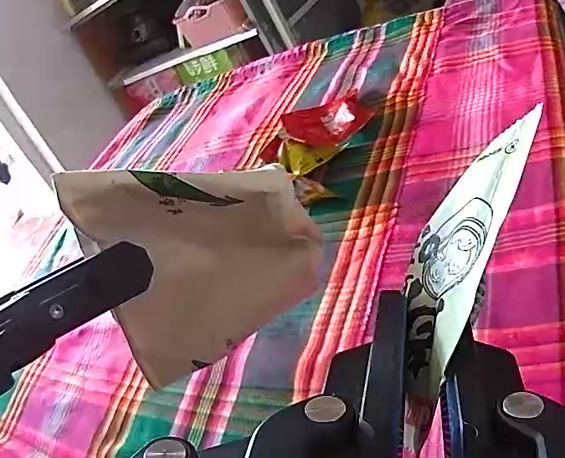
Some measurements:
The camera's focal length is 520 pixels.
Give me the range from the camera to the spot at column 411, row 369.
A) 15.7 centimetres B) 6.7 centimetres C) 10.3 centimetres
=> C) 10.3 centimetres
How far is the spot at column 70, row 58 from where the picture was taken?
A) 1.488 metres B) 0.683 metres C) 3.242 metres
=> A) 1.488 metres
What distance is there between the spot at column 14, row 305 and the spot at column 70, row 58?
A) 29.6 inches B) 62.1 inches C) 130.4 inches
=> B) 62.1 inches
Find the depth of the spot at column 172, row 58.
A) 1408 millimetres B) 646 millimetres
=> A) 1408 millimetres
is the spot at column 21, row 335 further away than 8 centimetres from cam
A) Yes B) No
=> A) Yes
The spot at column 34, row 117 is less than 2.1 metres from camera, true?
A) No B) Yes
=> B) Yes
